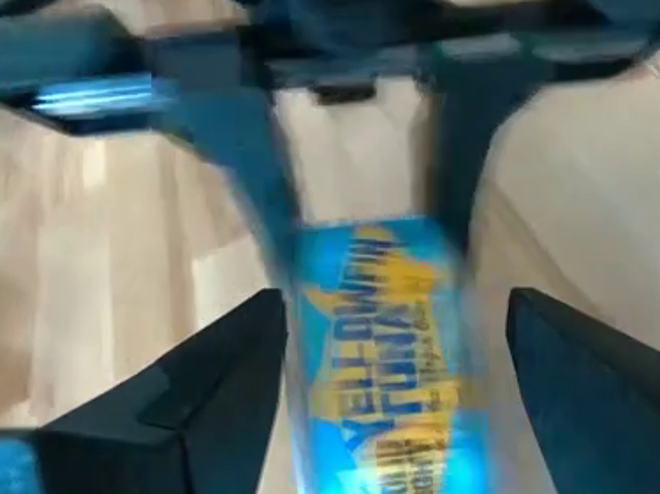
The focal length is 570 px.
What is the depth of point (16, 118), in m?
0.40
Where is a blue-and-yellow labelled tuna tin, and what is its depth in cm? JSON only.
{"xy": [393, 422], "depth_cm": 12.6}
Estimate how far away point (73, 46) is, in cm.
13.0
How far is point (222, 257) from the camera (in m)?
0.26
